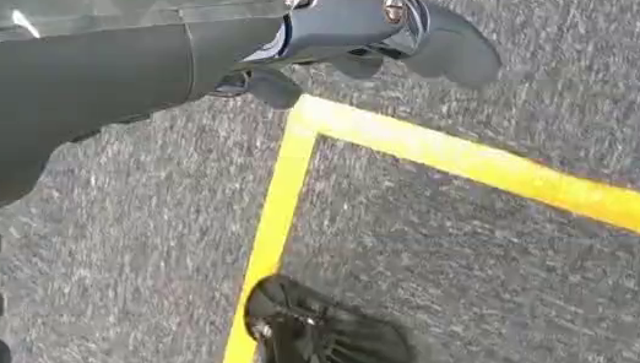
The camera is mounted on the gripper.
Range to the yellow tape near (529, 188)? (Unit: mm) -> 468 mm or so.
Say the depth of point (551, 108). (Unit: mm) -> It's roughly 455 mm from the lens.
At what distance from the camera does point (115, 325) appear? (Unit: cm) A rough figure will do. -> 66 cm or so.
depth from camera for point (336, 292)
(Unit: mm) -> 549 mm from the camera.
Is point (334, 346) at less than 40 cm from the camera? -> No
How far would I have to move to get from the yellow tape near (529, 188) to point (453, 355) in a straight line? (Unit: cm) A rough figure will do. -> That's roughly 18 cm.
